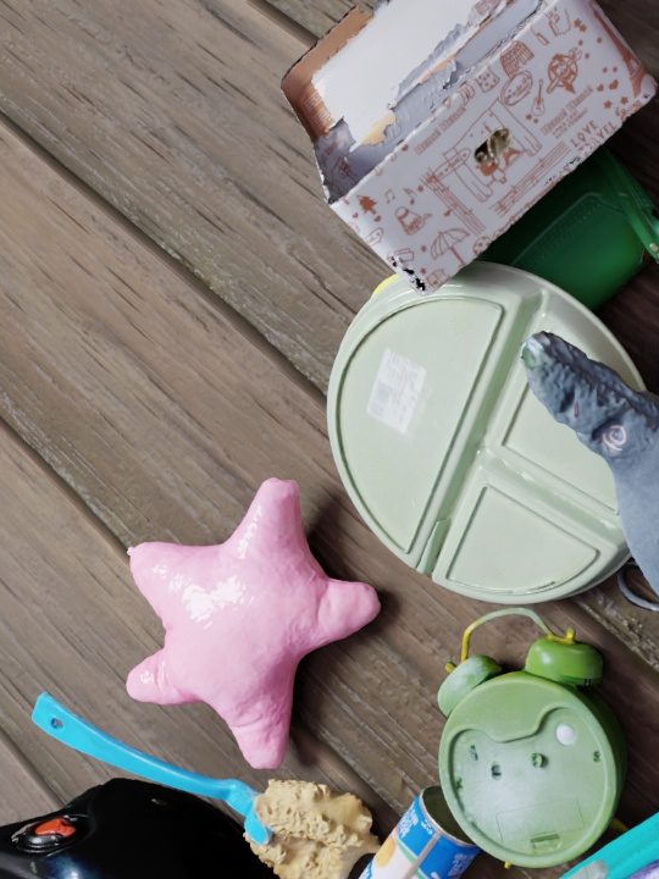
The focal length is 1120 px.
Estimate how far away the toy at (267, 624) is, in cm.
78.2
